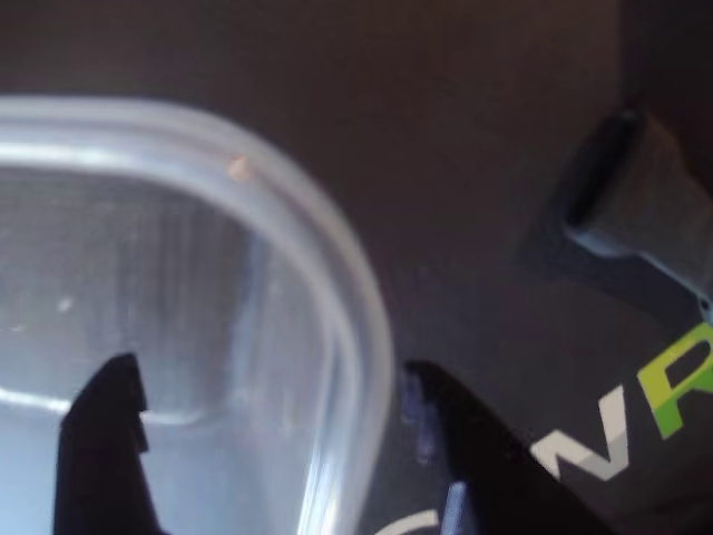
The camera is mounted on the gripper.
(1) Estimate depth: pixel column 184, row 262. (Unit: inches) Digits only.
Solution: 4.6
